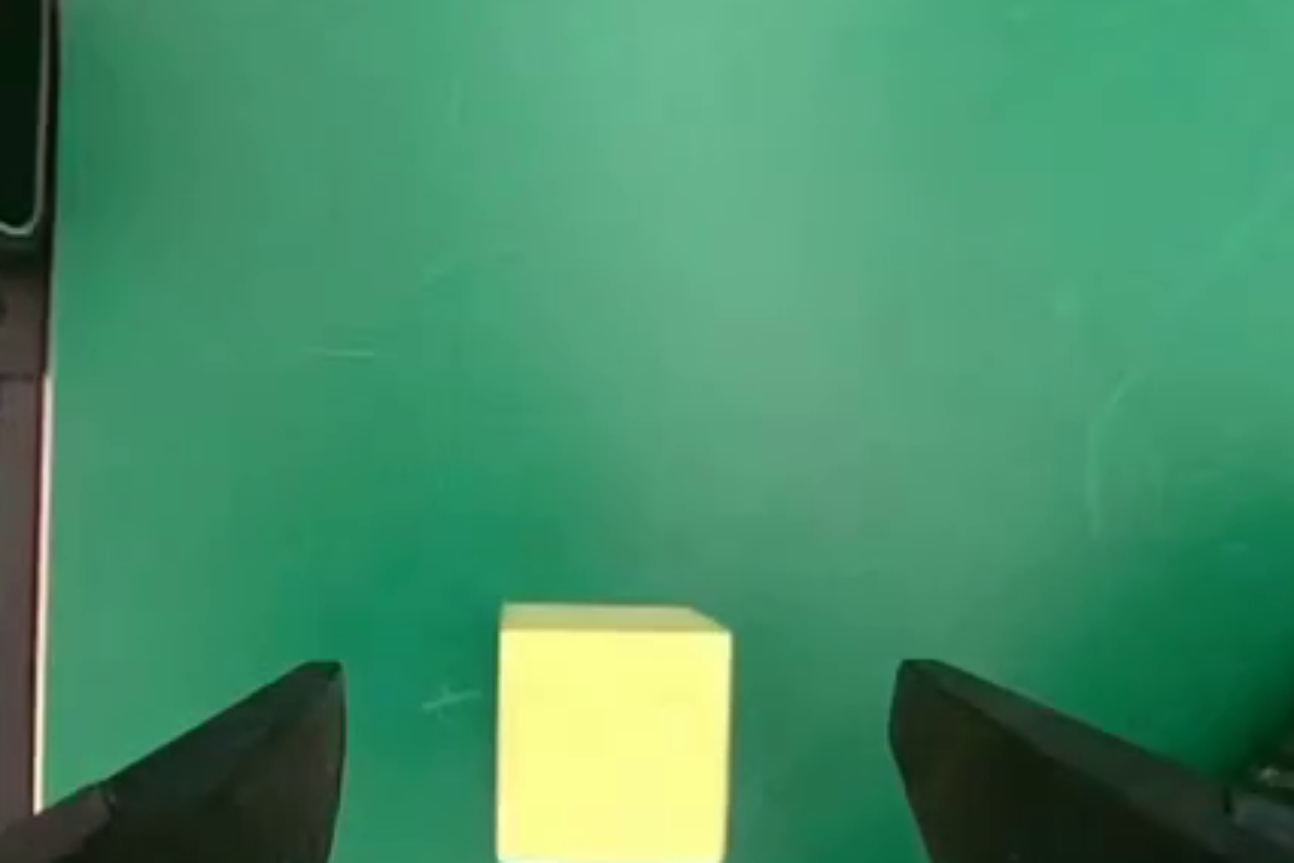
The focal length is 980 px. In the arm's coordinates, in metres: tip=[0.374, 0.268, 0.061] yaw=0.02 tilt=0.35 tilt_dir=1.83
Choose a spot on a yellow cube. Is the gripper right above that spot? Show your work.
Yellow cube: pixel (609, 736)
Spot straight below the gripper: (619, 669)
Offset right in the image ~ -0.001 m
Offset up in the image ~ -0.009 m
Image right, in the arm's axes = (cos(yaw), sin(yaw)) = (cos(0.02), sin(0.02)) = (1.000, 0.020)
Image up, in the arm's axes = (-sin(yaw), cos(yaw)) = (-0.020, 1.000)
Move = offset right * image right + offset up * image up = -0.001 * (1.000, 0.020) + (-0.009) * (-0.020, 1.000) = (-0.001, -0.009) m
Goal = tip + move = (0.374, 0.268) + (-0.001, -0.009) = (0.373, 0.259) m
Length of the move = sqrt((-0.001)**2 + (-0.009)**2) = 0.009 m
Lined up (within 0.02 m)? 0.009 < 0.02, so yes
